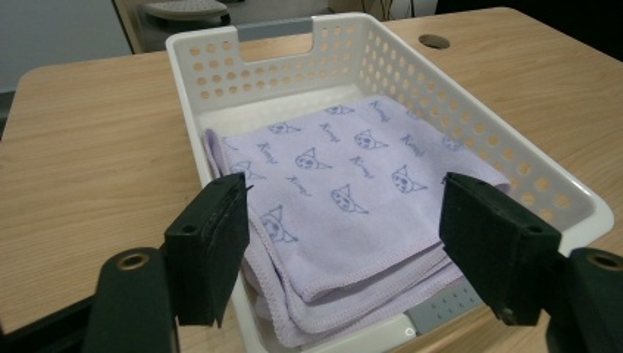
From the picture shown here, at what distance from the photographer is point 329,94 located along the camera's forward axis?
0.376 m

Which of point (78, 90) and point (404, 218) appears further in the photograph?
point (78, 90)

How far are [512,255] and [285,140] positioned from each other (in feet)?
0.744

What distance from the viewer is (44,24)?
3.392ft

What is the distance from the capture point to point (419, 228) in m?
0.222

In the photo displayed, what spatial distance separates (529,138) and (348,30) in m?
0.232

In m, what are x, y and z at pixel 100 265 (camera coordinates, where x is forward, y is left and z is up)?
(0.226, 0.151, -0.063)

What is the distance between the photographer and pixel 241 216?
0.092m

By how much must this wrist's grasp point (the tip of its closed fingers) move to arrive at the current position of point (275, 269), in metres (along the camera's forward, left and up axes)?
(0.074, 0.031, -0.047)

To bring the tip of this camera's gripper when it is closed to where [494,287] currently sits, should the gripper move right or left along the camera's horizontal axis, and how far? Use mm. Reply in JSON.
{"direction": "right", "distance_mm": 35}

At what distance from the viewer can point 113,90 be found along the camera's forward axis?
1.194 ft

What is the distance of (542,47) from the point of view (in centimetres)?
50.3

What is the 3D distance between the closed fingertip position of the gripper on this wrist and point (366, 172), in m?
0.150

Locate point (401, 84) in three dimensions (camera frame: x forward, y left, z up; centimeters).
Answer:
(31.6, -8.9, 9.1)

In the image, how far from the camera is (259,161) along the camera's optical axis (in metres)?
0.262

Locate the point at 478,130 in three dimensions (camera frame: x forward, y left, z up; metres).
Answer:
(0.246, -0.129, 0.036)

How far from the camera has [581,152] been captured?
1.112 ft

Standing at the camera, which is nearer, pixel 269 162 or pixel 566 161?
pixel 269 162

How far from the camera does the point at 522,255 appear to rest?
0.068m

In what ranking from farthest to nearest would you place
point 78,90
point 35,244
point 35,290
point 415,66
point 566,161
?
point 78,90, point 566,161, point 415,66, point 35,244, point 35,290

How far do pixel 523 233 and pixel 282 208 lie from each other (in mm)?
169

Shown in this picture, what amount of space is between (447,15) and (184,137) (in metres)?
0.510

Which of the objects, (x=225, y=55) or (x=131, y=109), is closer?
(x=225, y=55)

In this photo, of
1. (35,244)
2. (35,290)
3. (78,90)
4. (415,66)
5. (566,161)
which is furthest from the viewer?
(78,90)

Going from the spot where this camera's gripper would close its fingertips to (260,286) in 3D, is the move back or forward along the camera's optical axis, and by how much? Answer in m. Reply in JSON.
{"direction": "forward", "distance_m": 0.060}

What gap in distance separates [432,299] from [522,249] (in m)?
0.080
